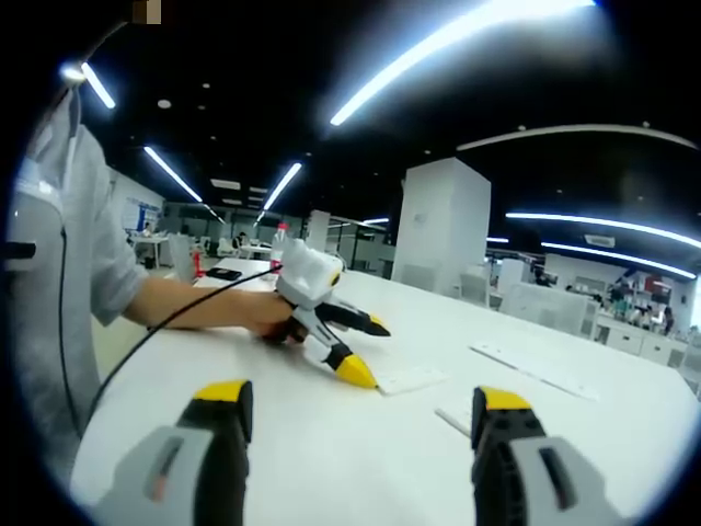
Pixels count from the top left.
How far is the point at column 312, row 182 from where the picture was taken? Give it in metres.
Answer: 4.389 metres.
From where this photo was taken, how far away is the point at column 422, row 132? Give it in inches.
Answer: 95.2 inches.
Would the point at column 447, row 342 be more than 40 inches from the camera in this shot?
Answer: No.
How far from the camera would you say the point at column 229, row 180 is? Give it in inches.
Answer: 155.8 inches.
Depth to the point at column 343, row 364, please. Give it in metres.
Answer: 0.244 metres.
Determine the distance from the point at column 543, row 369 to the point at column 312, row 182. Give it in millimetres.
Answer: 4776 millimetres.
